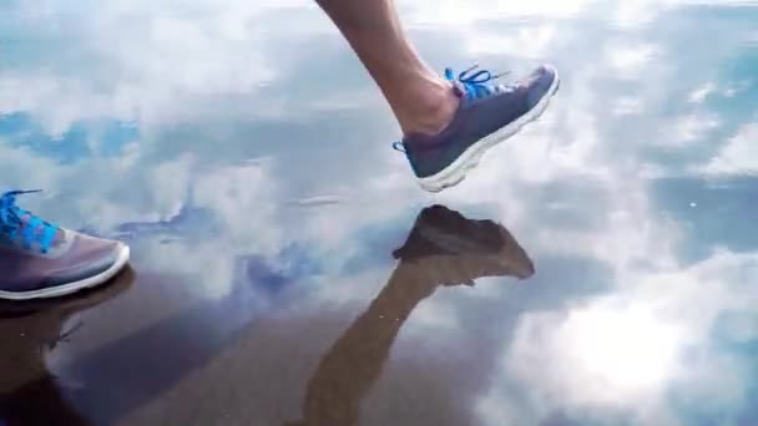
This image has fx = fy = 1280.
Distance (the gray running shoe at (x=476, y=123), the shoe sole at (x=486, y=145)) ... 0.04 meters
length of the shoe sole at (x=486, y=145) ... 0.26 meters
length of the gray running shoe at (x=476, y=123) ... 0.27 meters
